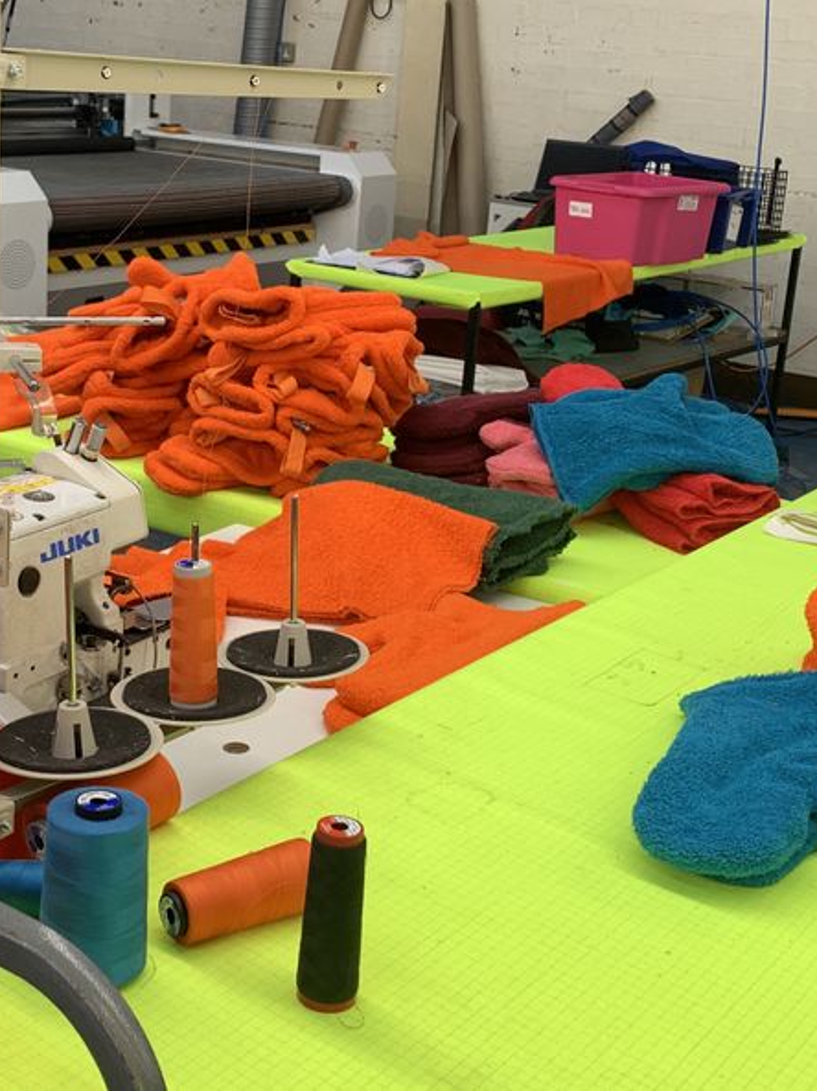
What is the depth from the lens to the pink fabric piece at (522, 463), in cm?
220.3
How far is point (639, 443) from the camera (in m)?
2.133
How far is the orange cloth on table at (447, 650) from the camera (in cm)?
162.3
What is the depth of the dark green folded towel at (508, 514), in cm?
193.2
